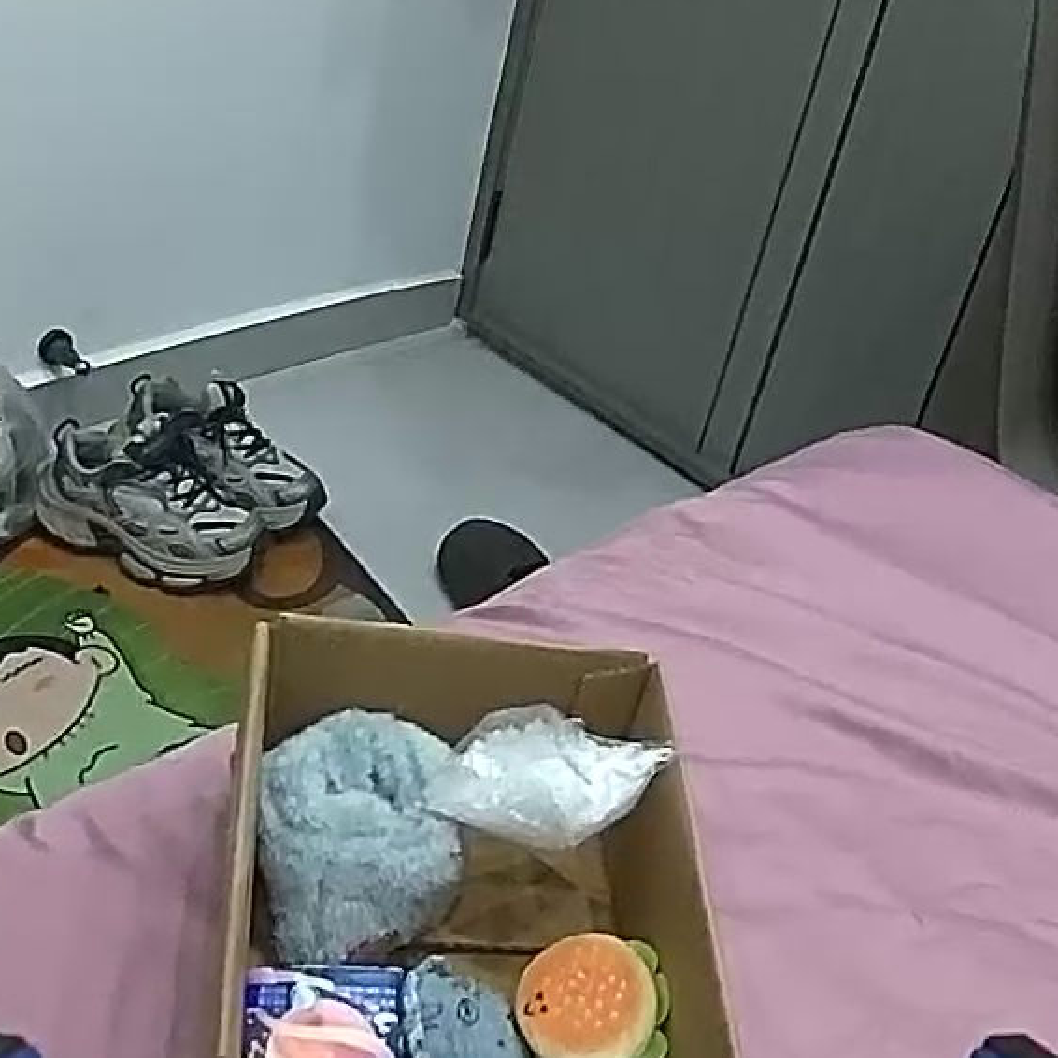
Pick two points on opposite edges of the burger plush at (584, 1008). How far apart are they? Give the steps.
True span ≈ 5.2 cm
Opposite edges: (512, 1005), (665, 1013)
Span in the image = √((665 − 512)² + (1013 − 1005)²) = 153 px
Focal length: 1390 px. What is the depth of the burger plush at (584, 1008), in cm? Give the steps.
Distance from the camera = focal length × true span / span in the image = 1390 × 5.2 / 153 = 47.2 cm
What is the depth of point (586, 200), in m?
1.66
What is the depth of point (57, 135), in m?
1.27
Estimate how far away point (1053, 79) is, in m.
0.84
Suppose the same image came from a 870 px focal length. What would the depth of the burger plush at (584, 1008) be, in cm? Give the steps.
Distance from the camera = focal length × true span / span in the image = 870 × 5.2 / 153 = 29.6 cm
